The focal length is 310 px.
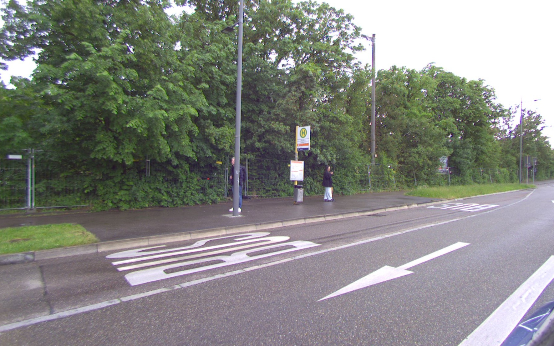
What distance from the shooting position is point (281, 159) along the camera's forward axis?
16828 mm

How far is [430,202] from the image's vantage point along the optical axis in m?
16.2

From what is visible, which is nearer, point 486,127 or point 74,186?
point 74,186

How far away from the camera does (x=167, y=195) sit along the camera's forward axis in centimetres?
1250

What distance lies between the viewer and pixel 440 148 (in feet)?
88.3

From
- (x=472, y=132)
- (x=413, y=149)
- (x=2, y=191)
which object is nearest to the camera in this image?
(x=2, y=191)

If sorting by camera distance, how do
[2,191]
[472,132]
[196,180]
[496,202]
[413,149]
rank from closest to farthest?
[2,191]
[196,180]
[496,202]
[413,149]
[472,132]

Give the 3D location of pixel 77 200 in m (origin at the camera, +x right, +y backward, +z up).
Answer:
(-6.88, -10.76, -0.93)

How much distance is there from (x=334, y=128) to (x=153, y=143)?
1146cm

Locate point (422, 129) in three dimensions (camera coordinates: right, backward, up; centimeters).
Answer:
(1277, -2709, 369)

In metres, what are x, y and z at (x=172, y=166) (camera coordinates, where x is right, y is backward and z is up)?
(-4.55, -13.56, 0.26)

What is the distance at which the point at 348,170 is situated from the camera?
2010cm

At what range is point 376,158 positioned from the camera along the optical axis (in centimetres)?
2366

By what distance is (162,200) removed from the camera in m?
12.0

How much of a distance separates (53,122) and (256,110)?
8.77 metres

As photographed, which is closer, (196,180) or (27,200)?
(27,200)

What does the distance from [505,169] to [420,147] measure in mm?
26492

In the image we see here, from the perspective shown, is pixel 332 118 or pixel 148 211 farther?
pixel 332 118

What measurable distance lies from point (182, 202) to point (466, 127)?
33.5 m

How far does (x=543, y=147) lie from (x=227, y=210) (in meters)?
68.7

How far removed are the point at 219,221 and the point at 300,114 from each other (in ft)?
27.9

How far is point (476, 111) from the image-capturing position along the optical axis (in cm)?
3379

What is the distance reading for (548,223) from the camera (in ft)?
31.1
